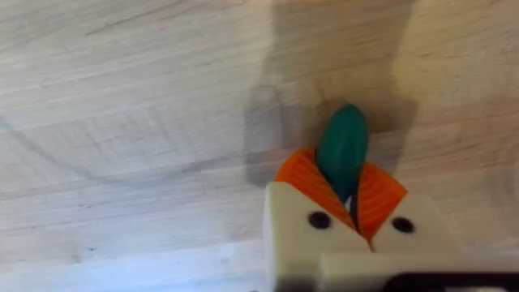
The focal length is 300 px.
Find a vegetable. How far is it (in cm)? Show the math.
Pixel: (342, 146)
Edges: (317, 145), (365, 158)
Apparent size = sqrt((365 - 317)^2 + (158 - 145)^2) = 50 px
Physical size: about 2.9 cm
Distance = focal length * physical size / apparent size = 300 * 2.9 / 50 = 17.4 cm
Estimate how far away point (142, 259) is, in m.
0.267
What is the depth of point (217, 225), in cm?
24.1
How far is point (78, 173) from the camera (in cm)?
20.6
